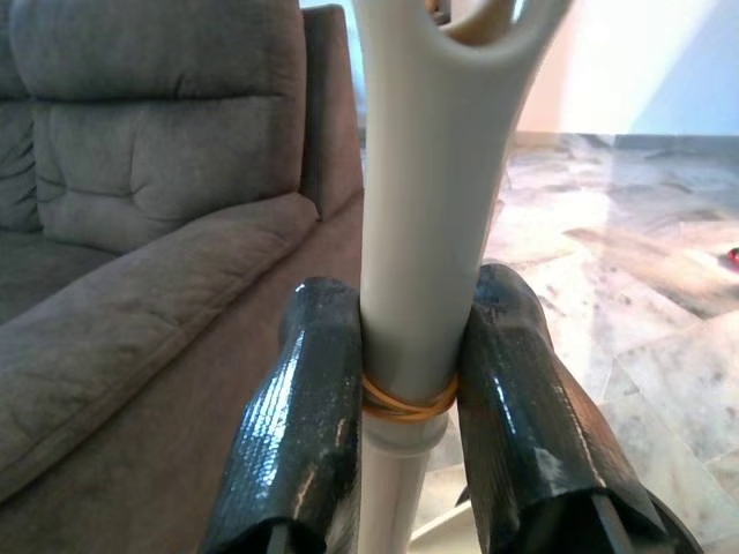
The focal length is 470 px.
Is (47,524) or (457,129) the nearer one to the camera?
(457,129)

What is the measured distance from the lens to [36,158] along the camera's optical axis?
1.097 m

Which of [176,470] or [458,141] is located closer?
[458,141]

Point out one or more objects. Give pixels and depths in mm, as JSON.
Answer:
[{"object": "white broom handle", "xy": [420, 254], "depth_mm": 72}]

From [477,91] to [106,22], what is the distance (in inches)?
40.47

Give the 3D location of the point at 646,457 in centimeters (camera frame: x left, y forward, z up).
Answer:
(-55.7, 94.6, -36.8)

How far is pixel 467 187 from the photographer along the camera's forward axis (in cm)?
6.7

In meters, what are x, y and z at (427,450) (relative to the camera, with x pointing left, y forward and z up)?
(-0.013, 0.108, -0.040)

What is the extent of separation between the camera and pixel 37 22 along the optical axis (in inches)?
37.53

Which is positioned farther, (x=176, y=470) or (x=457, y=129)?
(x=176, y=470)

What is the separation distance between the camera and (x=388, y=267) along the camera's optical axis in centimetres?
7.6

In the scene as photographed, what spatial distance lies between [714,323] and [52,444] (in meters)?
1.481

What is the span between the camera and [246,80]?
813mm

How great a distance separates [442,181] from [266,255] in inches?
29.23

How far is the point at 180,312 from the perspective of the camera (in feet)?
2.051

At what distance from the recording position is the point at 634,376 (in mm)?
1134

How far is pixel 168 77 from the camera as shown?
849mm

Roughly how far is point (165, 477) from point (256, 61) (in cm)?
66.5
